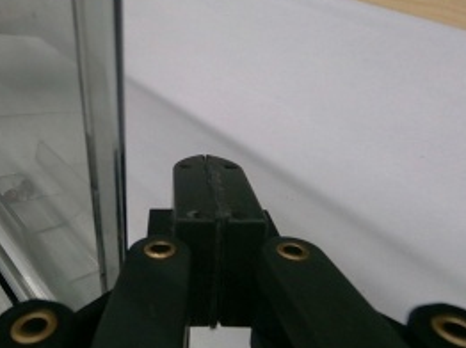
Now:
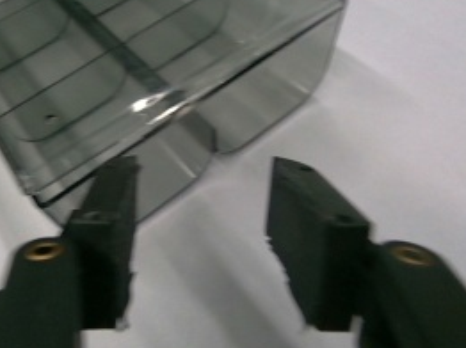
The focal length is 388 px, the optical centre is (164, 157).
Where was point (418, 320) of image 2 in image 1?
on the gripper
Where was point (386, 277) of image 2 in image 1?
on the gripper
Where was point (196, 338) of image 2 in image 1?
out of view
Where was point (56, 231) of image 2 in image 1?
out of view
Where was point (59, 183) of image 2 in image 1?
out of view
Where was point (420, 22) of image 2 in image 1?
hidden
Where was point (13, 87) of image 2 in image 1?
out of view
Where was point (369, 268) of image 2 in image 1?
on the gripper
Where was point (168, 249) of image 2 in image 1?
out of view
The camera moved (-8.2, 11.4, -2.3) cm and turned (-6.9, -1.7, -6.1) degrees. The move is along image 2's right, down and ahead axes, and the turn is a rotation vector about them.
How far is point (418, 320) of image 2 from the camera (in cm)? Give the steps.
Match in image 1: it moves with the camera, so can't triangulate
Depth: about 5.1 cm
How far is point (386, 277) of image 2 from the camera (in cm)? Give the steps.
Match in image 1: it moves with the camera, so can't triangulate
Depth: about 6.1 cm
